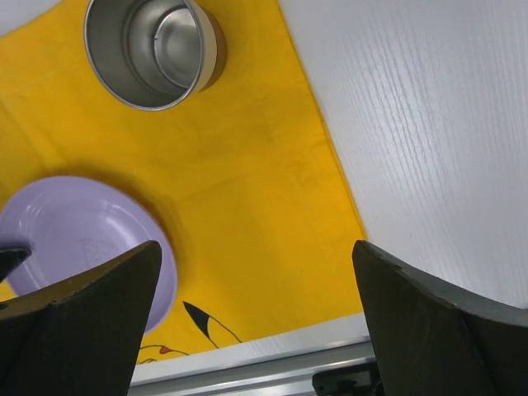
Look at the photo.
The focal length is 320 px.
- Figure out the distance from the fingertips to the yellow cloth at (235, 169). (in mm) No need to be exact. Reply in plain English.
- The Euclidean distance from the gripper fingertips to the yellow cloth at (235, 169) is 163 mm.
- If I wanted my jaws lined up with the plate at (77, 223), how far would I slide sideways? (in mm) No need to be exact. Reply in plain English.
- With respect to the gripper tips, the lateral displacement of the plate at (77, 223) is 198 mm to the left.
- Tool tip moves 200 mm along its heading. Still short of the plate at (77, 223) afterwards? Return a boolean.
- false
